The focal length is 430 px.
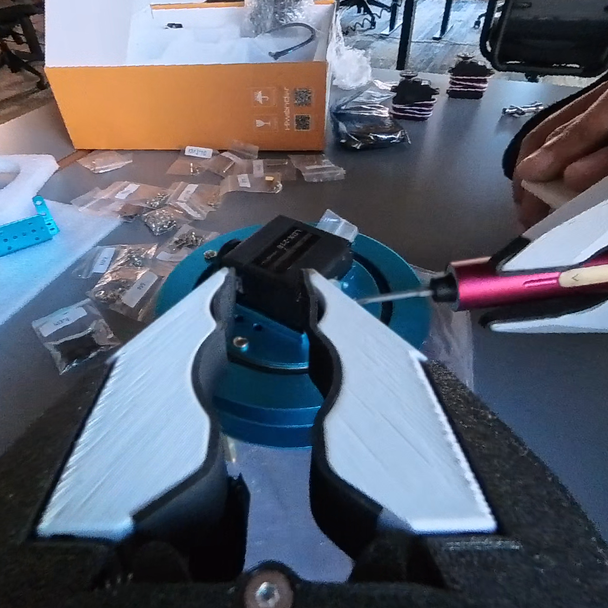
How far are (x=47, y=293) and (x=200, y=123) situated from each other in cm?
24.9

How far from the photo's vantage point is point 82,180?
429mm

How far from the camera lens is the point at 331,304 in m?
0.114

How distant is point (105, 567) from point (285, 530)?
0.151m

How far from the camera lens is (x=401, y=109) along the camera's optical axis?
533mm

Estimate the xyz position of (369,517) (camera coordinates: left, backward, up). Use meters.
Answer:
(-0.010, -0.068, -0.033)

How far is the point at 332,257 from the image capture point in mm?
173

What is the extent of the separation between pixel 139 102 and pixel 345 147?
0.222m

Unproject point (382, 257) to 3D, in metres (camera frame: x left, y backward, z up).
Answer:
(-0.036, -0.215, 0.023)

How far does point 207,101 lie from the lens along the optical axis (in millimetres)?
440

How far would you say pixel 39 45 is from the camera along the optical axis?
337.8 centimetres

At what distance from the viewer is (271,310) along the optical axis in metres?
0.173

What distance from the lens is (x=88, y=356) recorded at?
0.854 feet

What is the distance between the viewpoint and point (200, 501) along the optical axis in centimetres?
6.8

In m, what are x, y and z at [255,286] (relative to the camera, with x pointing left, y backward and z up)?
(0.020, -0.170, 0.007)
